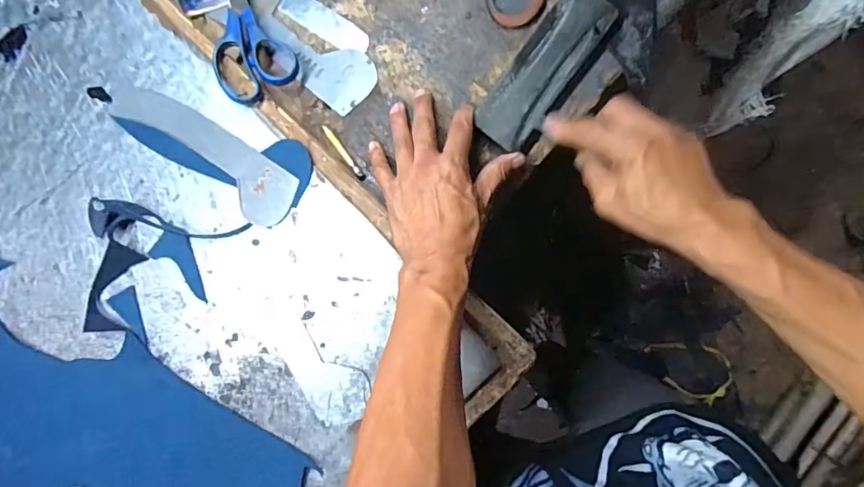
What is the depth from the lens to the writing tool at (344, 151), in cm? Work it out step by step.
Opposite edges: (323, 125), (363, 180)
True size across the view ≈ 6.4 cm
Size in pixels = √((363 − 323)² + (180 − 125)²) = 68 px
Focal length ≈ 500 px
Depth = focal length × true size / size in pixels = 500 × 6.4 / 68 = 47.1 cm
